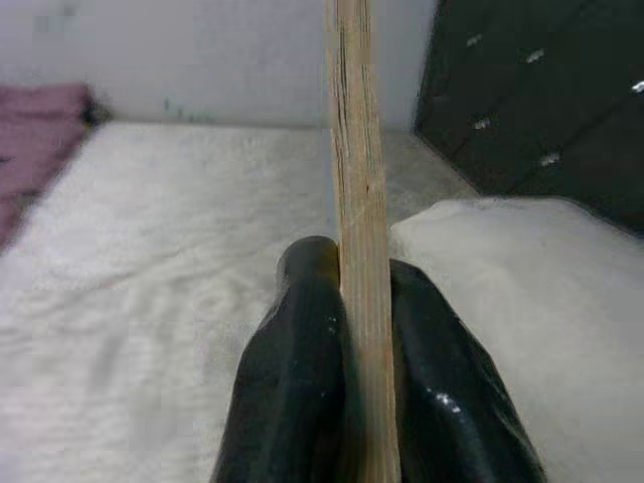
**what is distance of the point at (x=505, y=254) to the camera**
around 594 mm

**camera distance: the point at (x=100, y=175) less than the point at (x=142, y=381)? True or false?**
false

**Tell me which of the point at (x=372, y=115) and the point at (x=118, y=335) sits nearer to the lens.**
the point at (x=372, y=115)

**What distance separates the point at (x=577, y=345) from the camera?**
around 454 mm

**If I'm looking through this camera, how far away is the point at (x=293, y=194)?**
around 994 mm

